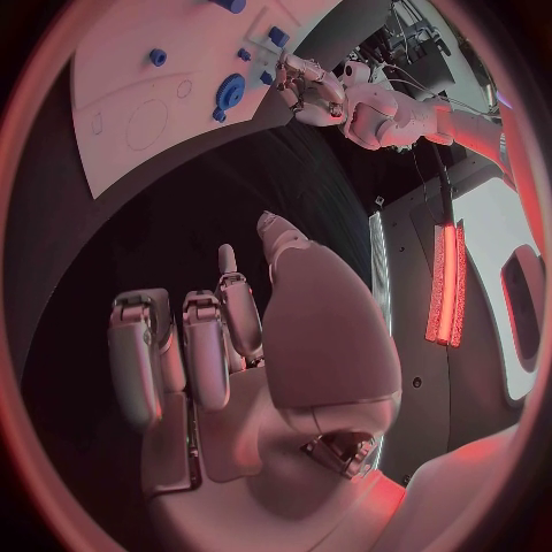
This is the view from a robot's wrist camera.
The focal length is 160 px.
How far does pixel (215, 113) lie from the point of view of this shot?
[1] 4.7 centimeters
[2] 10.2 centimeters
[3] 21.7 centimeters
[3]
